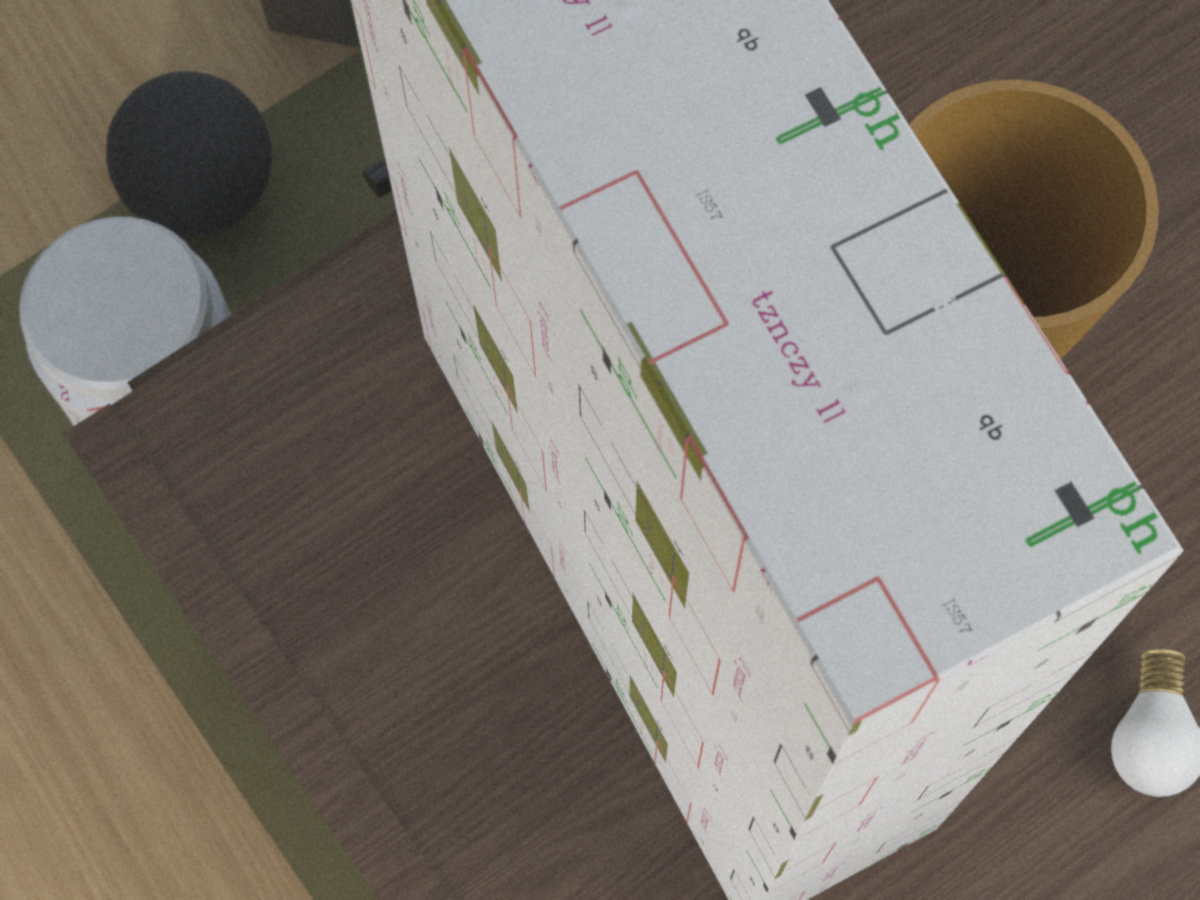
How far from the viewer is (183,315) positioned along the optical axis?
742mm

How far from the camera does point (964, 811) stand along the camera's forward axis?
22.87 inches

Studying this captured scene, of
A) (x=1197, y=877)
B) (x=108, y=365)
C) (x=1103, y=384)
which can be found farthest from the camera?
(x=108, y=365)

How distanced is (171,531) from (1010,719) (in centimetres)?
27.7

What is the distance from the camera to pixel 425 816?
1.907 feet

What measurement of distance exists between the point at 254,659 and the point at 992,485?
0.312 metres

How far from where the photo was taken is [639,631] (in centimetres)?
48.9

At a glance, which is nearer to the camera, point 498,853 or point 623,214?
point 623,214

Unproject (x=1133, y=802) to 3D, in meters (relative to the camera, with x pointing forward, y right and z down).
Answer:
(0.581, 0.146, 0.096)

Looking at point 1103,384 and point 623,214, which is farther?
point 1103,384

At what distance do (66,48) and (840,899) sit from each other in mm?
529

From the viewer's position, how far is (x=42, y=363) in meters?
0.738

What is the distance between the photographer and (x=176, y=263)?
0.748 m

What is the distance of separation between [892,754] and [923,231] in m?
0.094

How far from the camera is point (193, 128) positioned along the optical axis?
2.688ft

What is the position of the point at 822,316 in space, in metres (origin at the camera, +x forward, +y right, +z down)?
(0.341, 0.036, -0.021)

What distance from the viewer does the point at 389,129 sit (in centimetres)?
48.8

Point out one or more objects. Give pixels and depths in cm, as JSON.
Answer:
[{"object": "ball", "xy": [189, 153], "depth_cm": 81.9}]
